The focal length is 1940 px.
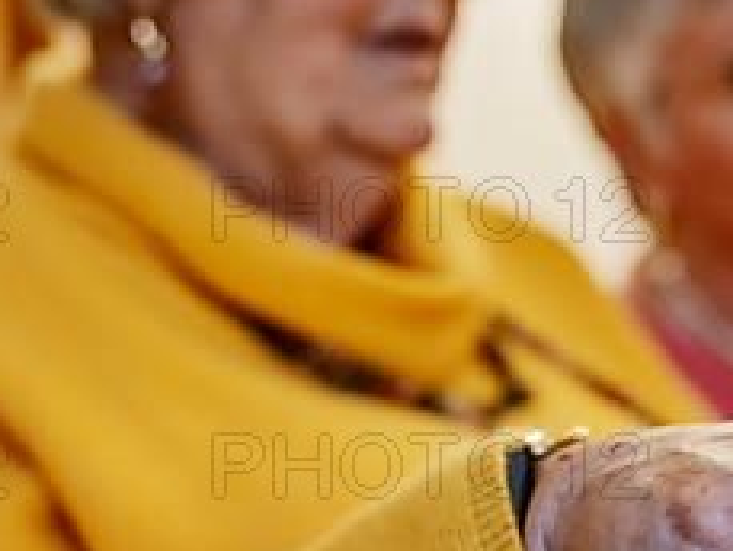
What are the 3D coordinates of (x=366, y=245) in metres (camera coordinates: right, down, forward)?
(0.00, -0.01, 0.80)

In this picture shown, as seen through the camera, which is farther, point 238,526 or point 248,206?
point 248,206

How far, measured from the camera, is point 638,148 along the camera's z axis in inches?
41.7

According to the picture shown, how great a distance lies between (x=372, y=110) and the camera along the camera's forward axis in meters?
0.77

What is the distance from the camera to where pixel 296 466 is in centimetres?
64

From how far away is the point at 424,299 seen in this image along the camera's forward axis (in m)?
0.73

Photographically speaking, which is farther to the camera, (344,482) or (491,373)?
(491,373)

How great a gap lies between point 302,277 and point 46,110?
129 millimetres

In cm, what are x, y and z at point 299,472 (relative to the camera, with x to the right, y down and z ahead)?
(-2, 6, 64)

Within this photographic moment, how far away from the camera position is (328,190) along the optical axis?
78cm

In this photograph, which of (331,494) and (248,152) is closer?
(331,494)

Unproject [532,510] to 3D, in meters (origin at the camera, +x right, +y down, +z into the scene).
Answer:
(0.04, 0.05, 0.44)

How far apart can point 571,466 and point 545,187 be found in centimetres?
217

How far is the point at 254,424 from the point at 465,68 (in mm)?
2035

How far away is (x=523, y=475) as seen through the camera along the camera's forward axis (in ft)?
1.45

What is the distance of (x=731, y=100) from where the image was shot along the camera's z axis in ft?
3.35

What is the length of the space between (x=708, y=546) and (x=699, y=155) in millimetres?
674

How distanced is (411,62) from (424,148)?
0.04 metres

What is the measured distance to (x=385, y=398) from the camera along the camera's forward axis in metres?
0.71

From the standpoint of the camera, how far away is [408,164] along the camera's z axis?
2.65ft

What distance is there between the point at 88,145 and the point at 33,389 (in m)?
0.14
